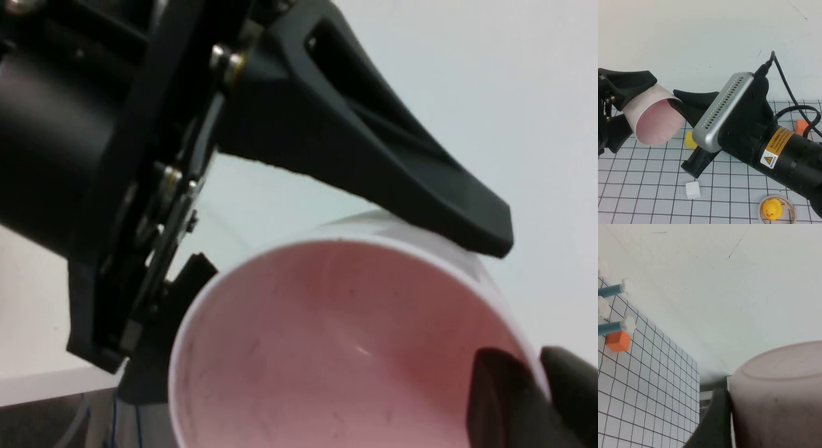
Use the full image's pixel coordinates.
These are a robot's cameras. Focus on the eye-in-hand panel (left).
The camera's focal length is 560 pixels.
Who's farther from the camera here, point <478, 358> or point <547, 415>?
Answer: Point <478, 358> is the more distant one.
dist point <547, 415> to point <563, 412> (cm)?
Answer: Around 1.4 centimeters, point to point.
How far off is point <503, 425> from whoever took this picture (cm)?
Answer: Maybe 8.3 centimeters.
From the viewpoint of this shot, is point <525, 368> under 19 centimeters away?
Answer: Yes
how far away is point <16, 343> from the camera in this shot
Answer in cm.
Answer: Its depth is about 65.8 centimeters.
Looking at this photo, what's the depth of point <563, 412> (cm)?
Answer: Looks like 9.7 centimeters.
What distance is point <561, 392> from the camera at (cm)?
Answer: The camera is 9.8 centimeters from point <561, 392>.
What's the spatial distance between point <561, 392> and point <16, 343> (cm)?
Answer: Just about 67.5 centimeters.
